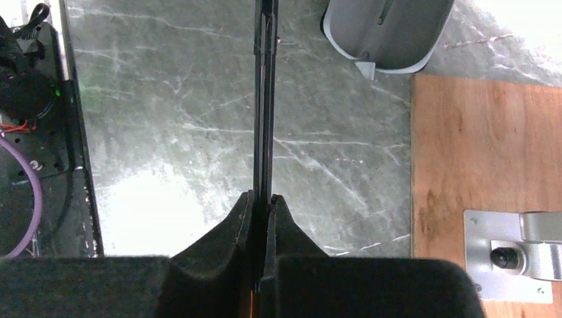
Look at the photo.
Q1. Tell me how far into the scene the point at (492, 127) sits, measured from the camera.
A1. 0.420 meters.

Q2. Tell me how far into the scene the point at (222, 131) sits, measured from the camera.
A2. 0.411 meters.

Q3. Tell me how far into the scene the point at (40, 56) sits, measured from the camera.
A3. 0.405 meters.

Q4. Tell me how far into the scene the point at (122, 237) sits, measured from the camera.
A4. 0.379 meters.

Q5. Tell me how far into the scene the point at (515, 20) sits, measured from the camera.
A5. 0.468 meters.

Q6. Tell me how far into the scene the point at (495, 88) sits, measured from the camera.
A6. 0.431 meters.

